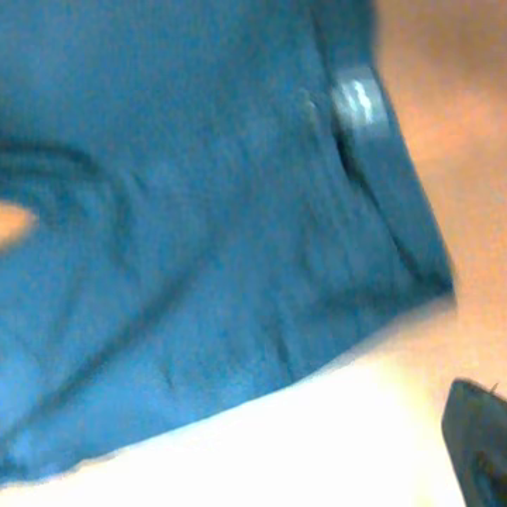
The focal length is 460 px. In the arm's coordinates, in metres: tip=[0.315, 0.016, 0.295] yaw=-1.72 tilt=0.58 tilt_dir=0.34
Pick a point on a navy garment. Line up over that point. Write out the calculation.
Navy garment: pixel (230, 245)
Going straight down, the gripper lands at: (324, 319)
Error right in the picture ~ -0.082 m
Error up in the picture ~ 0.063 m
Picture right, in the arm's axes = (cos(yaw), sin(yaw)) = (cos(-1.72), sin(-1.72)) = (-0.149, -0.989)
Picture up, in the arm's axes = (-sin(yaw), cos(yaw)) = (0.989, -0.149)
Move = error right * picture right + error up * picture up = -0.082 * (-0.149, -0.989) + 0.063 * (0.989, -0.149) = (0.075, 0.072) m
Target = tip + move = (0.315, 0.016) + (0.075, 0.072) = (0.390, 0.088) m
Length of the move = sqrt(0.075**2 + 0.072**2) = 0.104 m
Lined up to begin with (within 0.02 m)? 0.104 >= 0.02, so no
